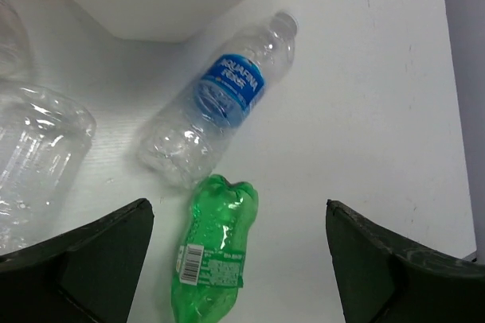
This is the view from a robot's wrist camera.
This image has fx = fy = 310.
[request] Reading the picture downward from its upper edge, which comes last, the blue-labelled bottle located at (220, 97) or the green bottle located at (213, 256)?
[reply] the green bottle
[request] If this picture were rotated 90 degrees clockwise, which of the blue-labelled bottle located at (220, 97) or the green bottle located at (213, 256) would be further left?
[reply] the green bottle
